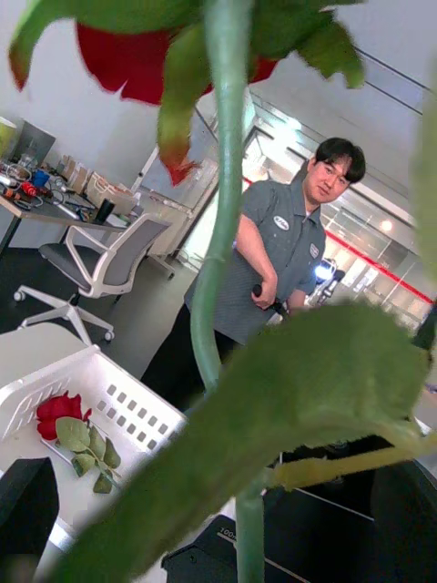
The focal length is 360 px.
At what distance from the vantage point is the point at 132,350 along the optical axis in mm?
2708

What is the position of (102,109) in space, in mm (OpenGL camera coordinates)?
(-872, 1394, -2710)

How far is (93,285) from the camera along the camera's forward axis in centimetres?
211.5

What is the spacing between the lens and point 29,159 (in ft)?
7.333

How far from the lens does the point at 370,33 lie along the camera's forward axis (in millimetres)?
2681

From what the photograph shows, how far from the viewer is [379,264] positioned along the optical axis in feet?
15.666

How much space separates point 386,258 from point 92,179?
3.821 metres

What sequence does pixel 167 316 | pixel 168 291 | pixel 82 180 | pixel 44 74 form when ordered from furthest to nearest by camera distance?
pixel 168 291
pixel 167 316
pixel 82 180
pixel 44 74

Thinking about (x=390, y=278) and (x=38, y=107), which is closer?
(x=38, y=107)

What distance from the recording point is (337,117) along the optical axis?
403.3 cm

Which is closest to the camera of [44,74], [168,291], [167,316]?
[44,74]

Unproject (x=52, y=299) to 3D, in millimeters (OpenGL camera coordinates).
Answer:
(-1139, -52, -2470)

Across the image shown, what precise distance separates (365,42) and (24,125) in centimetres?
261.5

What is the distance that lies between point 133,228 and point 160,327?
147.9cm

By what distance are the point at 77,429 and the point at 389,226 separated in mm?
4982

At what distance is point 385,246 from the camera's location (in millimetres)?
4747

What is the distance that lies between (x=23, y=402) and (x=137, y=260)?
6.274ft

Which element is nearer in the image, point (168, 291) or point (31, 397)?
point (31, 397)

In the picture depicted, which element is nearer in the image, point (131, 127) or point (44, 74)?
point (44, 74)

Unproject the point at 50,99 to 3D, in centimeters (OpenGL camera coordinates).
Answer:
(-106.6, 123.5, -227.0)

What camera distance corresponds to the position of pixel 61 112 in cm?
240.8

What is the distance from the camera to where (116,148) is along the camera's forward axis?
3.156m

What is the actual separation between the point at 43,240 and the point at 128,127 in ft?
4.136
